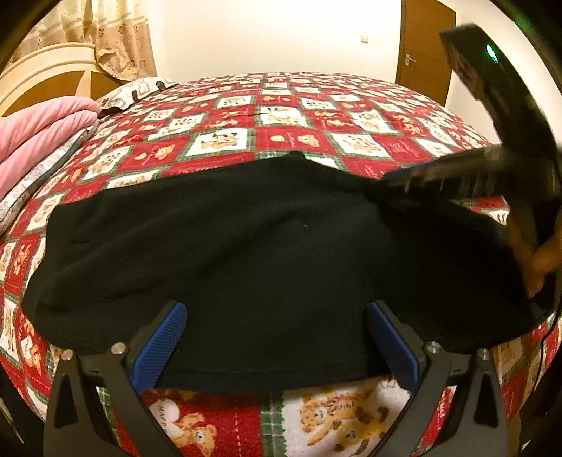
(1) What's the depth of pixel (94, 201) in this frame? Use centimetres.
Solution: I'd estimate 13.4 cm.
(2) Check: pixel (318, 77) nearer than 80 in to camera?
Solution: Yes.
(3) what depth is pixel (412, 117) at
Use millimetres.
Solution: The depth is 386 mm.
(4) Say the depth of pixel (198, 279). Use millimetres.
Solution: Roughly 115 mm from the viewpoint.
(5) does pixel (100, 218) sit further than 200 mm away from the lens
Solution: No.
